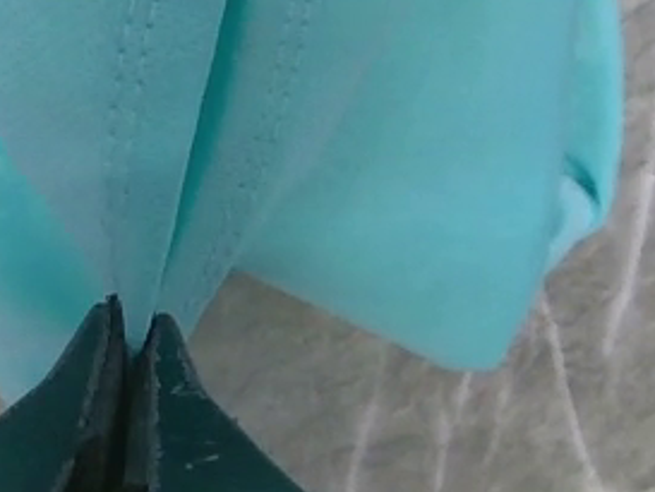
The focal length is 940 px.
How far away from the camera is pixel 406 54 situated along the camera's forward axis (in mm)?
202

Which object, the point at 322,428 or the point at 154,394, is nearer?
the point at 154,394

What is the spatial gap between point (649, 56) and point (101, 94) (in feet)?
0.661

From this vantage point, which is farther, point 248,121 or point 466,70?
point 466,70

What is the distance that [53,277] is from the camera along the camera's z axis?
18.1cm

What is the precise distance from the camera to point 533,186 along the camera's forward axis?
0.728 ft

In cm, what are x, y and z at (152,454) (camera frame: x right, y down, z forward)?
(-1.7, 2.0, 8.8)

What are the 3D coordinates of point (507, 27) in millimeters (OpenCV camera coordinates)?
(38, -47, 210)

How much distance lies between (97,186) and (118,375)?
40 millimetres

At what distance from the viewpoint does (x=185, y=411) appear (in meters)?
0.100

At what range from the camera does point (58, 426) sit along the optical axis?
0.304 ft

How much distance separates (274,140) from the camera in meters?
0.157

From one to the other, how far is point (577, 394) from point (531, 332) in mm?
29

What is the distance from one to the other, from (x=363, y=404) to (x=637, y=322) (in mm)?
95

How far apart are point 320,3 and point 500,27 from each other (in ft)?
0.231

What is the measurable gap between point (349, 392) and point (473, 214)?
0.076 metres

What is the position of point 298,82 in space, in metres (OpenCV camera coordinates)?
(-0.005, -0.027, 0.154)

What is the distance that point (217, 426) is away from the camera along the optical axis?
97mm

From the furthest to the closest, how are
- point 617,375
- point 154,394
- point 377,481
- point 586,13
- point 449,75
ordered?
point 617,375 > point 377,481 > point 586,13 > point 449,75 > point 154,394

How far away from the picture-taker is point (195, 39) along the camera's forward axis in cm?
14.0

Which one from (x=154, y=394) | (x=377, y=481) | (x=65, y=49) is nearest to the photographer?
(x=154, y=394)

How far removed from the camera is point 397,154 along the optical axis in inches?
8.26

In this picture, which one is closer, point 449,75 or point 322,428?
point 449,75
